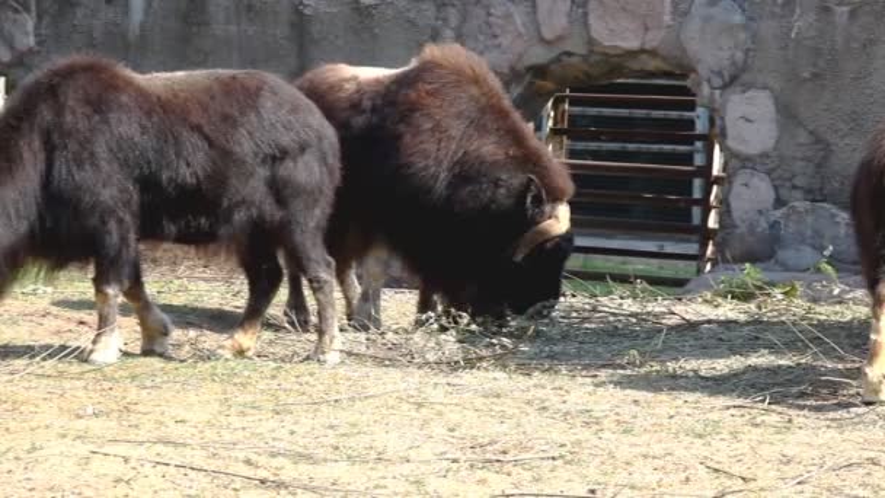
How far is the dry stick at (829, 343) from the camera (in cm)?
1440.6
